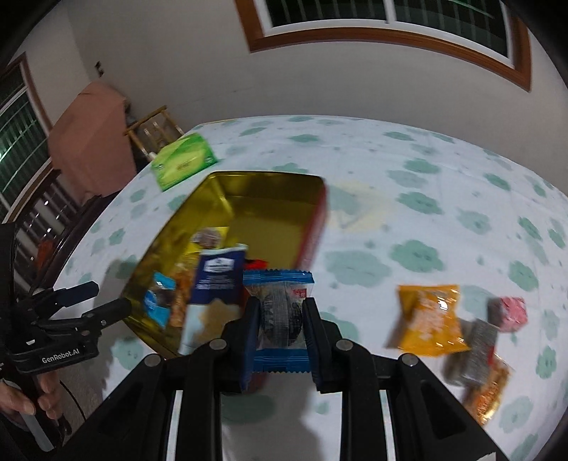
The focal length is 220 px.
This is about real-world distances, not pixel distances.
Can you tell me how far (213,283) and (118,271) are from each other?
22.5cm

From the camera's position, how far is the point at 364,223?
0.25 metres

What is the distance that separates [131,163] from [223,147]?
6.091 feet

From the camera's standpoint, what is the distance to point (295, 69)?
86.6cm

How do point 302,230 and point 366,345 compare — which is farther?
point 302,230

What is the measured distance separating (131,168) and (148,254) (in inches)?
82.13

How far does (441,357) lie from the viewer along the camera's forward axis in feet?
0.45

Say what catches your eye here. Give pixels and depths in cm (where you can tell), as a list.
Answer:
- cloud-printed white tablecloth (408, 220): 23.5 cm
- orange crinkled snack bag (430, 319): 14.5 cm
- gold rectangular metal tin (270, 206): 29.3 cm
- small pink wrapped sweet (508, 314)
- navy blue cracker packet (213, 284): 20.1 cm

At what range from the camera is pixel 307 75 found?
34.34 inches

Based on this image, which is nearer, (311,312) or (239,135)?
(311,312)

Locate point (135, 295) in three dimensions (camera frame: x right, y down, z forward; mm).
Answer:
(-171, 60, 212)

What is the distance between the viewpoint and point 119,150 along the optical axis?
1.49 meters

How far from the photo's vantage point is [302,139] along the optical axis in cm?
40.3

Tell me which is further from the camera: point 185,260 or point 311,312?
point 185,260

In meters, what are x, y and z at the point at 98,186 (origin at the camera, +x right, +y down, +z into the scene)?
(-1.718, -0.558, 1.475)

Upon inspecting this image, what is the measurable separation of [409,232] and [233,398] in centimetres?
25.8

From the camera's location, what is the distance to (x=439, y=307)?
0.480ft

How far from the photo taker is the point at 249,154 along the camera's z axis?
15.97 inches
